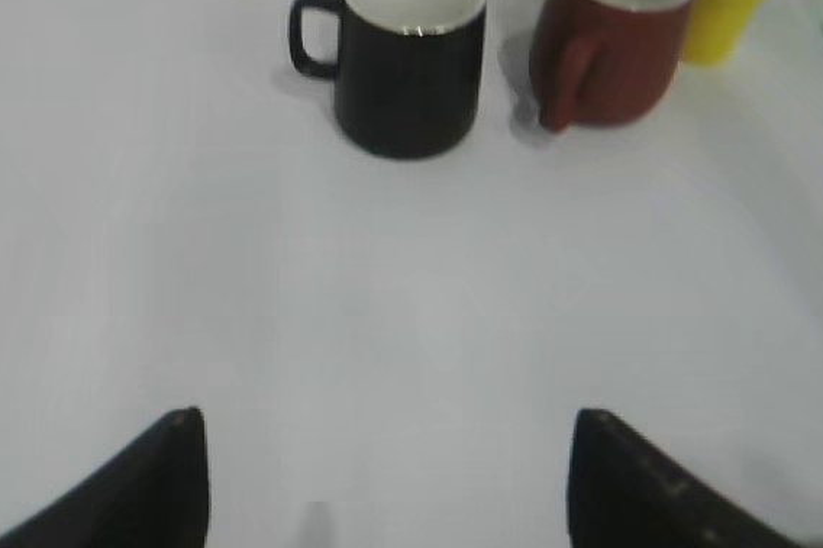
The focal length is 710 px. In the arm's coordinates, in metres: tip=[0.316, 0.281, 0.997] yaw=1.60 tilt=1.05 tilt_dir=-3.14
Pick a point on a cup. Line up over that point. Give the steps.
Cup: pixel (406, 71)
Where the gripper would land: below the picture
Error right in the picture ≈ 0.020 m
Error up in the picture ≈ 0.289 m
Picture right, in the arm's axes = (cos(yaw), sin(yaw)) = (cos(1.60), sin(1.60)) = (-0.029, 1.000)
Picture up, in the arm's axes = (-sin(yaw), cos(yaw)) = (-1.000, -0.029)
Move = error right × picture right + error up × picture up = 0.020 × (-0.029, 1.000) + 0.289 × (-1.000, -0.029) = (-0.290, 0.012) m
Target = tip + move = (0.316, 0.281) + (-0.290, 0.012) = (0.026, 0.293) m
Length of the move = √((-0.290)² + 0.012²) = 0.290 m
Lined up to begin with (within 0.02 m)? 0.290 ≥ 0.02, so no
